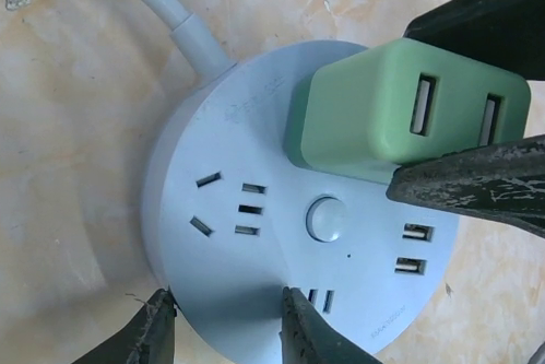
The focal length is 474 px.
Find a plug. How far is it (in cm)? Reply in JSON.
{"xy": [368, 112], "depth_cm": 9.8}
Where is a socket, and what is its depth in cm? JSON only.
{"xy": [248, 260], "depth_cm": 14.3}
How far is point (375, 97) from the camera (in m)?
0.096
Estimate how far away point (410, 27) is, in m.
0.104
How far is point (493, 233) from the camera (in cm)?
29.3
